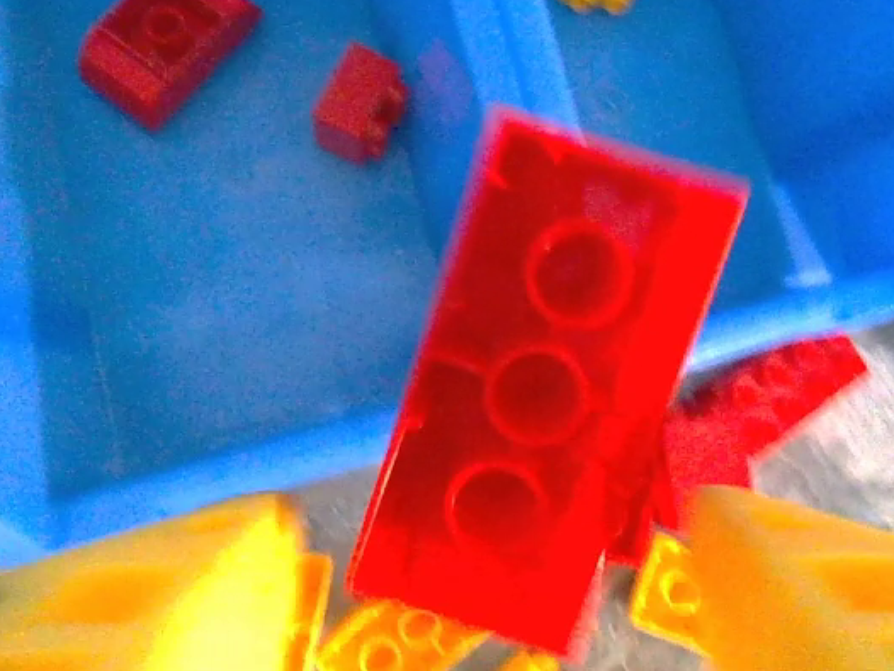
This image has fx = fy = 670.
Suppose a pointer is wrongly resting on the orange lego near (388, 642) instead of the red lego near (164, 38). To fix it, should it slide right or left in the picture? left
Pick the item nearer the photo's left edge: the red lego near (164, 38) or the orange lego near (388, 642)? the red lego
